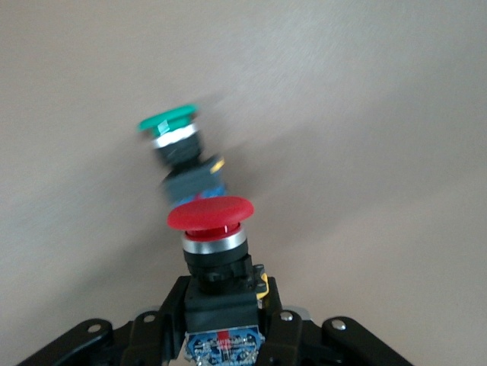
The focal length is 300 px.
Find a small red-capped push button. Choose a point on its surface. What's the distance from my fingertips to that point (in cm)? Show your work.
Where the fingertips would meet: at (225, 291), depth: about 16.4 cm
Small red-capped push button: at (211, 219), depth: about 13.0 cm
Forward = object depth - fingertip depth = 13.0 - 16.4 = -3.4 cm
Right of the fingertips: about -0.4 cm
Down from the fingertips: about -4.4 cm
Straight-line distance = sqrt(forward^2 + right^2 + down^2) = sqrt((-3.4)^2 + (-0.4)^2 + (-4.4)^2) = 5.6 cm
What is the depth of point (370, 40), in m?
0.195
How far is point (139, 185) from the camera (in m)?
0.207
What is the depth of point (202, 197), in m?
0.172
